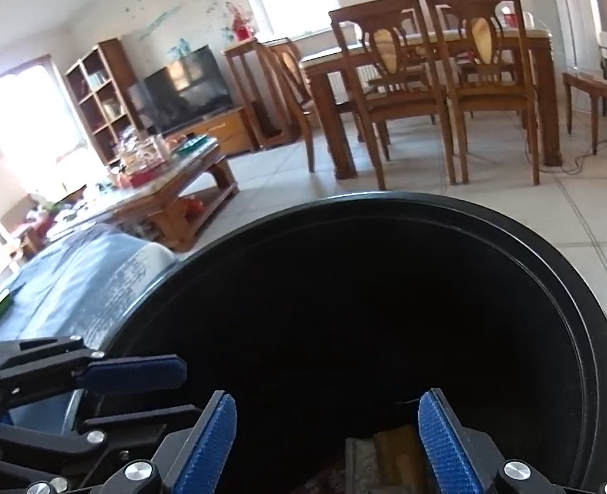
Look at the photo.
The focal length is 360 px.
Which is at a greater distance from the camera, pixel 99,97 or the coffee table at 180,188?
=> pixel 99,97
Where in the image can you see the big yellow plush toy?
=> no big yellow plush toy visible
